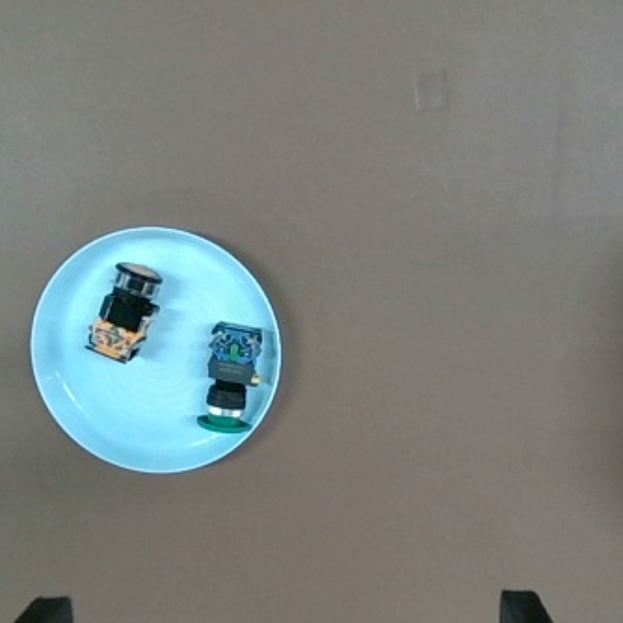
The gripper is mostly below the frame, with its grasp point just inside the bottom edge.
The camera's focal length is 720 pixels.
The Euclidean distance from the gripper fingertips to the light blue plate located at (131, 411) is 17 in.
